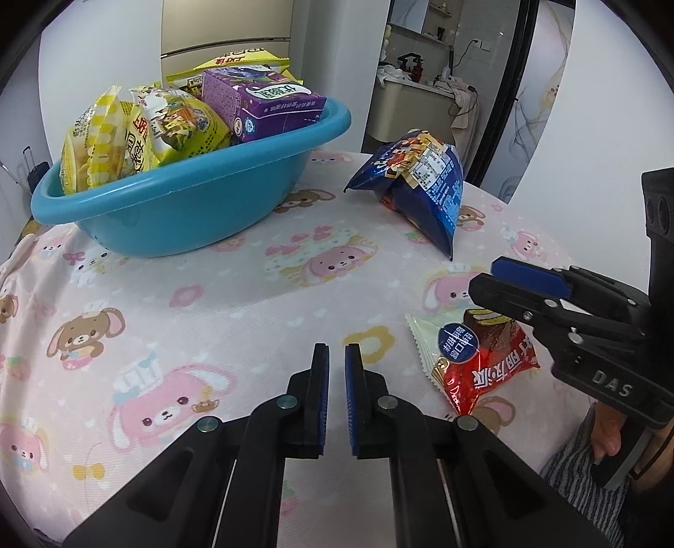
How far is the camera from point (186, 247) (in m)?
0.183

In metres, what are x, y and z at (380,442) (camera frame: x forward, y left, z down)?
(0.066, -0.013, 0.047)

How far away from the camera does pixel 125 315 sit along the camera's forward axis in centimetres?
14.7

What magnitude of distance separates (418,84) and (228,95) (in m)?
1.484

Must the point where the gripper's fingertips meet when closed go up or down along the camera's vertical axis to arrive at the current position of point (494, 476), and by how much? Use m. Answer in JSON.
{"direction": "down", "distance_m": 0.018}

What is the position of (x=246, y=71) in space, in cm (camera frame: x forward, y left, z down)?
(16.5, 8.2, -19.3)

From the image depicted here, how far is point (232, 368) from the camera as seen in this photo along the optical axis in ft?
0.459

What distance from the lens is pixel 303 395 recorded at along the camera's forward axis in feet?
0.279

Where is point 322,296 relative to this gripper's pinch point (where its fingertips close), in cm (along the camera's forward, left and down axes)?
(5.3, 1.0, -2.6)

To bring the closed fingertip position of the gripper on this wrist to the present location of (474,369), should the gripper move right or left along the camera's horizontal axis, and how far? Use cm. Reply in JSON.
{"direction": "right", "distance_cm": 8.0}

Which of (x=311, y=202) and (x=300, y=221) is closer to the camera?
(x=300, y=221)

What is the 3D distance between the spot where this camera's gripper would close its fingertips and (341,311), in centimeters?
4.9

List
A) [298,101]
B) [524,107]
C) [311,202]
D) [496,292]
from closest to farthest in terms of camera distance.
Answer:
[496,292] → [298,101] → [311,202] → [524,107]

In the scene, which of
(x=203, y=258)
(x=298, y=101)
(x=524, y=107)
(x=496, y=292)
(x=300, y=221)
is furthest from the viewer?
(x=524, y=107)

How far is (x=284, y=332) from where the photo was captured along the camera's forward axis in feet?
0.527

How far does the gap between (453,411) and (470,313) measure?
63 mm

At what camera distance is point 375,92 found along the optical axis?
1.152 m

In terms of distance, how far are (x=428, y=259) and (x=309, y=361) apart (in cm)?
14.2

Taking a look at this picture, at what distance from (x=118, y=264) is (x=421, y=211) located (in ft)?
0.938

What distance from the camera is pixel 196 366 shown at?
0.136 meters

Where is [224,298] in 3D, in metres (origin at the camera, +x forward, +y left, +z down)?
(0.171, 0.079, 0.010)

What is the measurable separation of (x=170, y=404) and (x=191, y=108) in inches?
7.51

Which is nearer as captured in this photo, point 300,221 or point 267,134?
point 267,134

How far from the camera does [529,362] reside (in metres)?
0.132

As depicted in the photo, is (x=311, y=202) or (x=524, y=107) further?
(x=524, y=107)

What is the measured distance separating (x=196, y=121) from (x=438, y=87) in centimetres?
180.4

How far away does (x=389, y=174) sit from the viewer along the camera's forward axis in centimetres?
20.6
